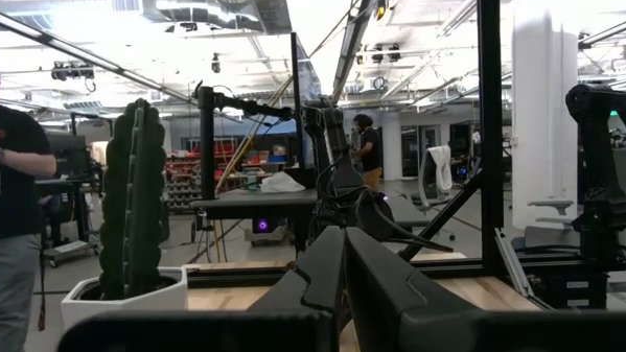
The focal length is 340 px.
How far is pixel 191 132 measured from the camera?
4.81m

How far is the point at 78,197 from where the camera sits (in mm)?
3629

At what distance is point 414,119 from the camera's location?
16.506 ft

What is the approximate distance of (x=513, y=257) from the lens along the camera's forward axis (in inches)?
28.43

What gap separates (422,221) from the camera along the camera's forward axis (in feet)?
3.53

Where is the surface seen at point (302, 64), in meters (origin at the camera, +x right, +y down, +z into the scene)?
(-0.033, -0.354, 1.076)

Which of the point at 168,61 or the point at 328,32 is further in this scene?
the point at 168,61

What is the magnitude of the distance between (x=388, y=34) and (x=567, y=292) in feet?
15.07

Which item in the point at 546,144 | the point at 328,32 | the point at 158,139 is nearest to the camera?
the point at 158,139

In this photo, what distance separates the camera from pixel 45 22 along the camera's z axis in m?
3.49

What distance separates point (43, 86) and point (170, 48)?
5.987ft

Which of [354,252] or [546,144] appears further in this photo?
[546,144]

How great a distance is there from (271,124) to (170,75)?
154.60 inches

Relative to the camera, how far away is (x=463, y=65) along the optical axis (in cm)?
479.5

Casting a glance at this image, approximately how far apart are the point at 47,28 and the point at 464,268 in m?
4.63

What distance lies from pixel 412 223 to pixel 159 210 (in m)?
0.83

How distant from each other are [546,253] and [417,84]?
4.48 metres

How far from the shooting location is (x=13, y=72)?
4370 mm

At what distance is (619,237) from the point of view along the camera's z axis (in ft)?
2.52

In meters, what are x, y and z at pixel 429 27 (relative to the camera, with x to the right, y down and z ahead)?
(1.592, -2.040, 4.662)

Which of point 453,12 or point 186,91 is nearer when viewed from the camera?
point 453,12

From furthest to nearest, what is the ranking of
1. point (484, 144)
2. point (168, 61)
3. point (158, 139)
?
point (168, 61)
point (484, 144)
point (158, 139)

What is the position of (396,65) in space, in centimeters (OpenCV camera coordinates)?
(119.3, -158.4, 485.8)
